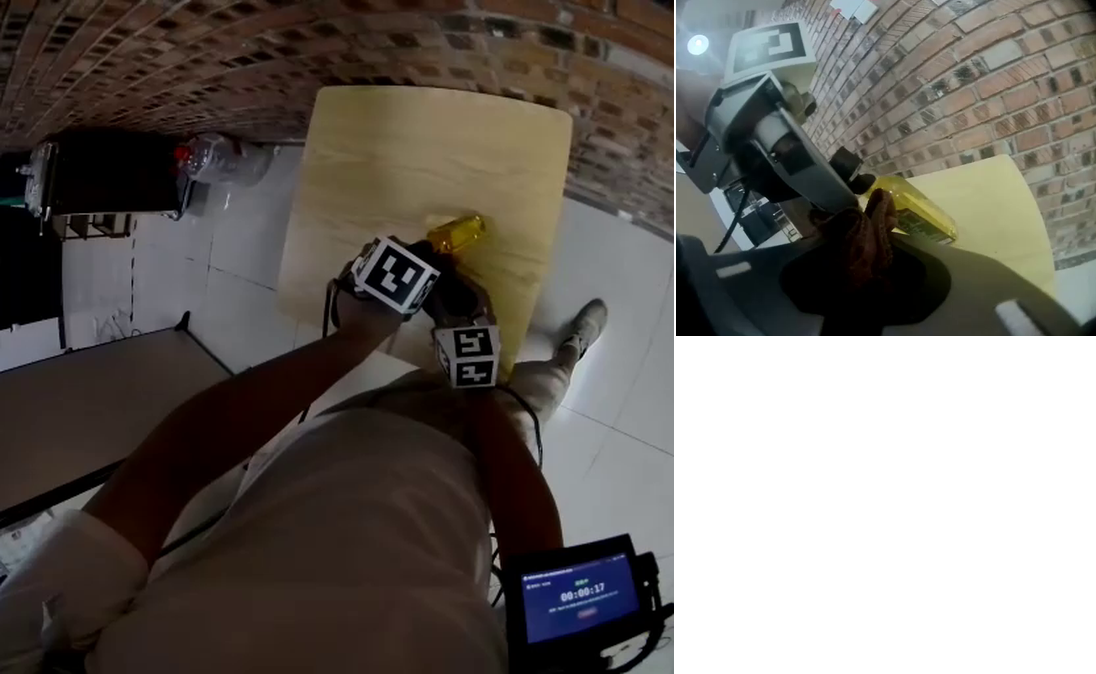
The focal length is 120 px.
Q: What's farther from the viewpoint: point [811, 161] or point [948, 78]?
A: The more distant is point [948, 78].
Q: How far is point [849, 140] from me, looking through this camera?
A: Roughly 65.5 cm.
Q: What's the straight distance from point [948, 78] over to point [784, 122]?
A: Somewhere around 42.4 cm.
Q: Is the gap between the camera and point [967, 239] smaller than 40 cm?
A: Yes.
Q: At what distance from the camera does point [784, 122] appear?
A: Around 5.9 cm.
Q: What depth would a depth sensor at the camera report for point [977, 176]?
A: Somewhere near 29.3 cm.
